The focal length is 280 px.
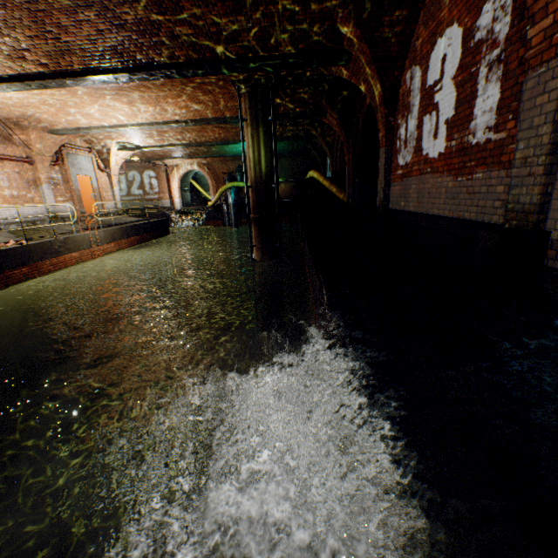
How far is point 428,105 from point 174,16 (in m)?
5.26

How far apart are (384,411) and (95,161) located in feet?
65.8

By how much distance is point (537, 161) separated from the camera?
277cm

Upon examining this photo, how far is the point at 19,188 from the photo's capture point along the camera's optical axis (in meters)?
11.9

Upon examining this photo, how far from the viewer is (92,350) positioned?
11875mm

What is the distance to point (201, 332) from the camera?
14.2 m

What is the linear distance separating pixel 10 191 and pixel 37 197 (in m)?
1.22

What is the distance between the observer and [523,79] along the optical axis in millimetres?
2875

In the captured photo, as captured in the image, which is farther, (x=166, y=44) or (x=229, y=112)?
(x=229, y=112)

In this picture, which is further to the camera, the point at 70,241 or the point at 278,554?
the point at 70,241

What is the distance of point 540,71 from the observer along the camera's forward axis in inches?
106

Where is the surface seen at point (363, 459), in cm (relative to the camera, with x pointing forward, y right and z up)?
(199, 60, -129)

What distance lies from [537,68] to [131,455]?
10649 millimetres

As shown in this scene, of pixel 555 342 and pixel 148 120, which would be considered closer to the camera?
pixel 555 342

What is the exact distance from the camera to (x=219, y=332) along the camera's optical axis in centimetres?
1409

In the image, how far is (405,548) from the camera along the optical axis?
1.38 meters

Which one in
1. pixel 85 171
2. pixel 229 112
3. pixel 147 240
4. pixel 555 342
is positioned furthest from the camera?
pixel 147 240

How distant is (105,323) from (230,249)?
43.7ft

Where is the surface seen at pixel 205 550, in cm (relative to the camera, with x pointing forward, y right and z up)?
(521, -138, -507)

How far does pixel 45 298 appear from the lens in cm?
1048

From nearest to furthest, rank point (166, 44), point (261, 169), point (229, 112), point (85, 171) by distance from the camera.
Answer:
point (166, 44) < point (261, 169) < point (229, 112) < point (85, 171)

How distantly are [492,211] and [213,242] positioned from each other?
79.5 feet

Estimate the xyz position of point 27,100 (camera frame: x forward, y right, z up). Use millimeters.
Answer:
(9625, -8678, 6151)
